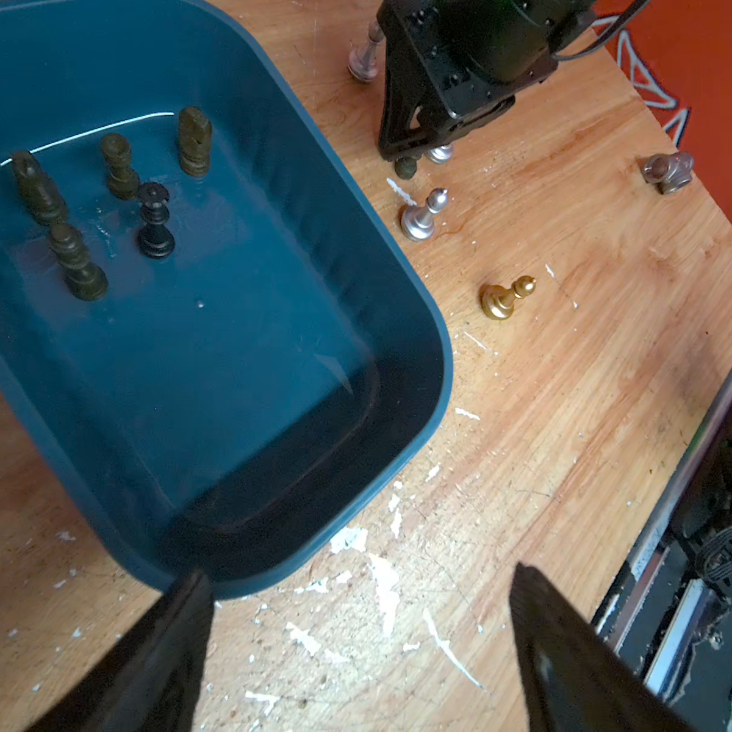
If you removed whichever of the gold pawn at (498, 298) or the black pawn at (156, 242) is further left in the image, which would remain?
the gold pawn
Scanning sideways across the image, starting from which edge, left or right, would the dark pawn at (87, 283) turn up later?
right
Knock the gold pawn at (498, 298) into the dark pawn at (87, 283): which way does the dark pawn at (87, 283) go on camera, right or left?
left
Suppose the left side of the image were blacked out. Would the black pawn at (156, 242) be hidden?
yes
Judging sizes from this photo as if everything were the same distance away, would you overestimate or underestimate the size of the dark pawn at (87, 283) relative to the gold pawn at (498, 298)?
overestimate
